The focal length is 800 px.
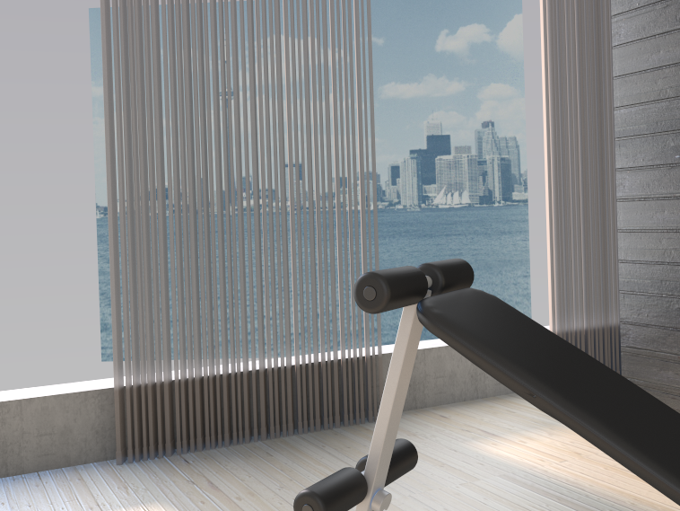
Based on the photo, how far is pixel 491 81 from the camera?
105ft

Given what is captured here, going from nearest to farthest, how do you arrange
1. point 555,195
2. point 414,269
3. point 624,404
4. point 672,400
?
point 624,404
point 414,269
point 672,400
point 555,195

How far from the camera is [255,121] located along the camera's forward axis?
3048 millimetres

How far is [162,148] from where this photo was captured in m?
2.91

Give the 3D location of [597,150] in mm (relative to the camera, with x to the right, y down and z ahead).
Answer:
(1262, -514, 3893)

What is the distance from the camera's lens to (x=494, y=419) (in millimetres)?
3307

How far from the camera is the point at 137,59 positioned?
9.27ft

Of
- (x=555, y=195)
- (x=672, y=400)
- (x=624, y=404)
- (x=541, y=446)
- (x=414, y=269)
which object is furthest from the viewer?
(x=555, y=195)

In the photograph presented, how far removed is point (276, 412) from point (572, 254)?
167 centimetres

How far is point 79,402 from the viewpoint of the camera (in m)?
2.85

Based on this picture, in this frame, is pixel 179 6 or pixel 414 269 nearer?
pixel 414 269

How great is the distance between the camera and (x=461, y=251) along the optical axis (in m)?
32.4

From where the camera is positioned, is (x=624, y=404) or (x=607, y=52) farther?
(x=607, y=52)

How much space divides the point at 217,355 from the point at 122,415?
40 cm

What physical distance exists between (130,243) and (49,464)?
82 centimetres

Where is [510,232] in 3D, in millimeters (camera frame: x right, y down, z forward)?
(6880, -951, 32293)

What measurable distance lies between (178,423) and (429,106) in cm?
3028

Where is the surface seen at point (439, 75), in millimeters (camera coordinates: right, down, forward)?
(4023, -7284, 32095)

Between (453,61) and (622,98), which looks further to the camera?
(453,61)

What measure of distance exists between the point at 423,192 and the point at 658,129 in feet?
96.5

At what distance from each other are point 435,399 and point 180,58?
1.82 metres

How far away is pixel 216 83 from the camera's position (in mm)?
2972

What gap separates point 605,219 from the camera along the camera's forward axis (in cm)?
391
